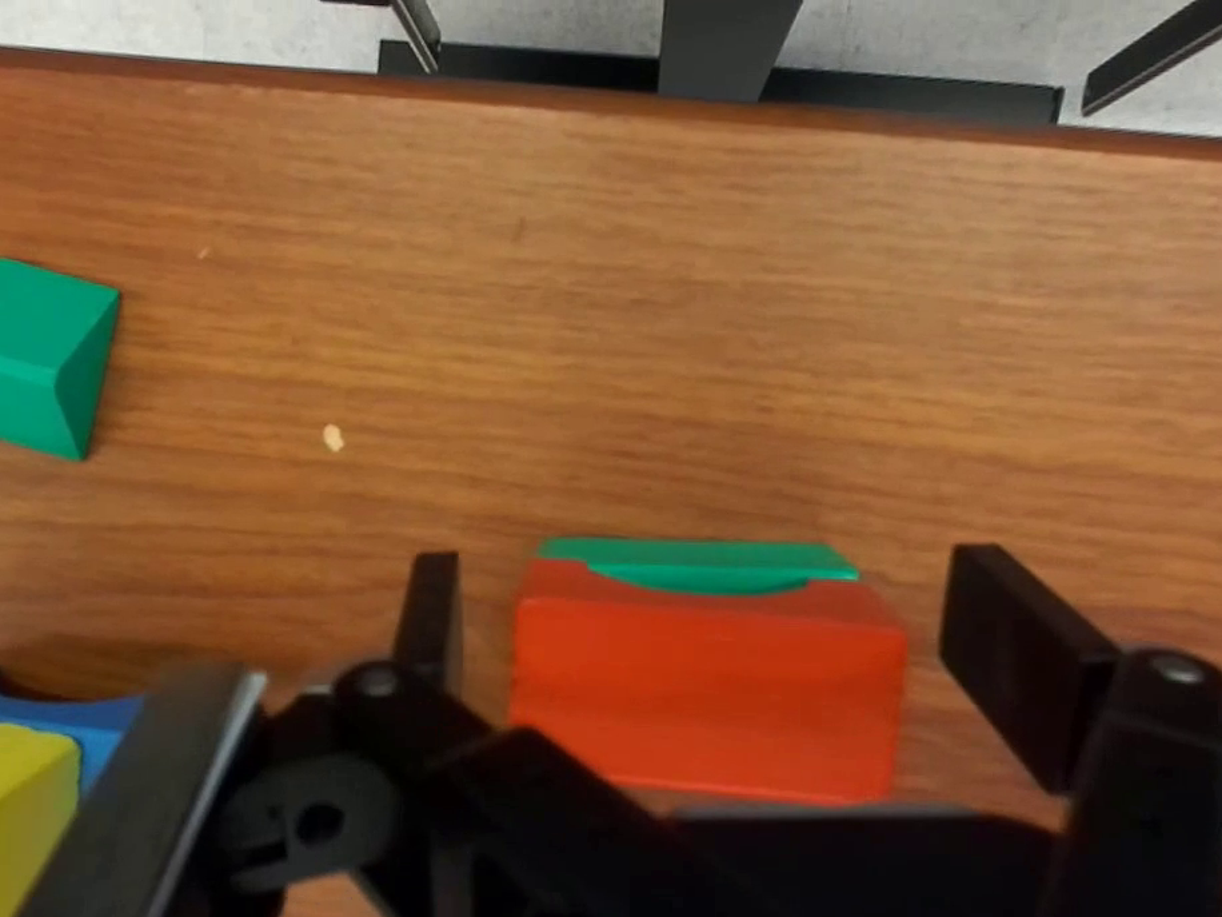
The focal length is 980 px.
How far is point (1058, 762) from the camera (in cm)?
13.0
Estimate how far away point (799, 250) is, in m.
0.205
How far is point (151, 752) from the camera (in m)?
0.101
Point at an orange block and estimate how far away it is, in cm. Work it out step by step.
Location: (710, 688)
Edges: (514, 668), (901, 698)
Size in the image = √((901 − 514)² + (698 − 668)²) = 388 px
Physical size ≈ 6.3 cm
Distance = focal length × physical size / size in the image = 980 × 6.3 / 388 = 15.9 cm
